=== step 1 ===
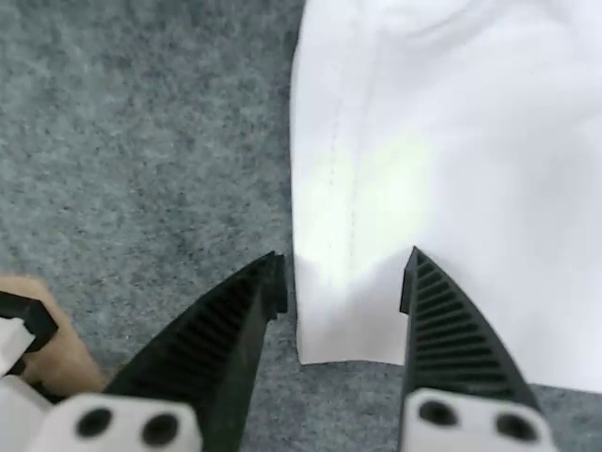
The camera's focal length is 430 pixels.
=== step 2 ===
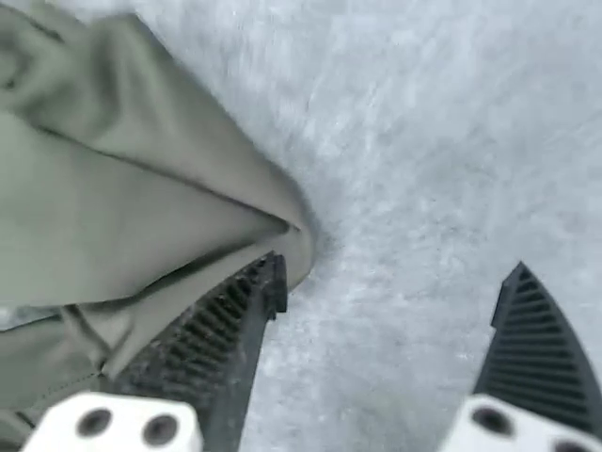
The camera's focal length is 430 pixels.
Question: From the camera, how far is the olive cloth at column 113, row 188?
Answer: 0.165 m

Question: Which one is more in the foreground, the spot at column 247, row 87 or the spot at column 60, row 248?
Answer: the spot at column 60, row 248

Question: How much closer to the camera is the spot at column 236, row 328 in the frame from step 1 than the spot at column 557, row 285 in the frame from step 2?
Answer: 0.141 m

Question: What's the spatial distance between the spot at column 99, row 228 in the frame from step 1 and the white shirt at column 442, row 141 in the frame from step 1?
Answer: 0.102 m

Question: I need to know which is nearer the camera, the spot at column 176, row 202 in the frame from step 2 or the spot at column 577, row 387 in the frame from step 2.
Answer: the spot at column 577, row 387 in the frame from step 2

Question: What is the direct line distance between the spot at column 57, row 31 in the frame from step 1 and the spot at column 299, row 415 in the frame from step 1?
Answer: 0.150 m

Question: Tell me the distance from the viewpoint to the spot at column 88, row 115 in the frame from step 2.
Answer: 0.162 m

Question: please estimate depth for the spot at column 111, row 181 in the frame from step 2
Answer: 0.165 m

